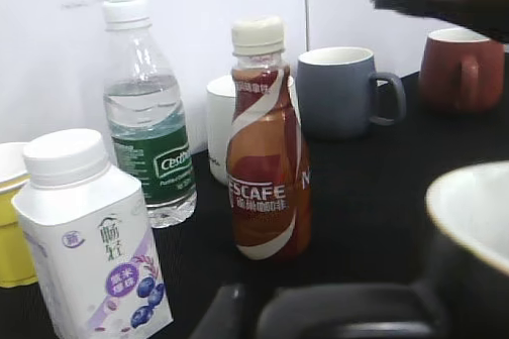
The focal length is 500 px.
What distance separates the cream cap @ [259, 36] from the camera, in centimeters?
28.8 centimeters
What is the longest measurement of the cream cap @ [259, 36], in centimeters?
3.1 centimeters
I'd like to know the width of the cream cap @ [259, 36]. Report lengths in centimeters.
2.0 centimeters
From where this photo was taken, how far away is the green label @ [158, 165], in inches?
14.7 inches
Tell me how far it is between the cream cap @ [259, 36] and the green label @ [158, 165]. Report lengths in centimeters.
13.4 centimeters
